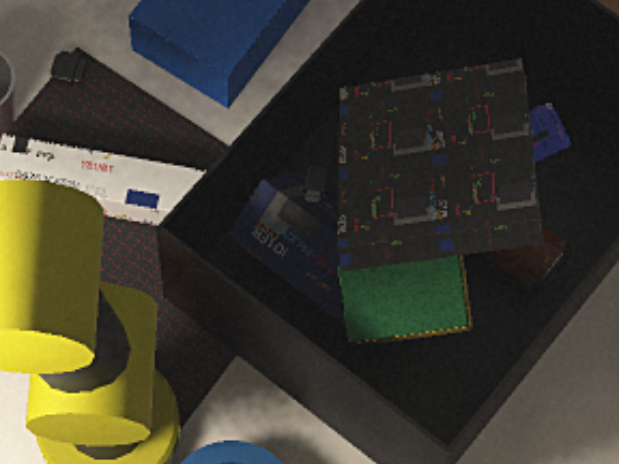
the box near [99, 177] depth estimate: 5 ft
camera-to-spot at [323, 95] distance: 5 ft
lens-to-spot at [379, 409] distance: 4 ft
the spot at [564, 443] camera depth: 5 ft
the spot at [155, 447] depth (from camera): 5 ft
